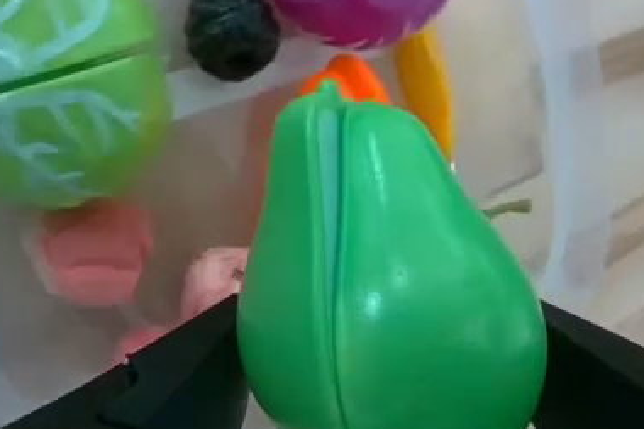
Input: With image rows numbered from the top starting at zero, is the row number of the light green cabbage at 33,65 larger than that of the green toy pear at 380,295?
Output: no
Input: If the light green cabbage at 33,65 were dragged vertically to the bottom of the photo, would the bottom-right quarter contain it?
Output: no
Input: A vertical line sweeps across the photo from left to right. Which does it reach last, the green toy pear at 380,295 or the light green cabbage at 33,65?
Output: the green toy pear
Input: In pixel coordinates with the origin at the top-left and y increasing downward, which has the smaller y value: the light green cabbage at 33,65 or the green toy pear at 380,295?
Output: the light green cabbage
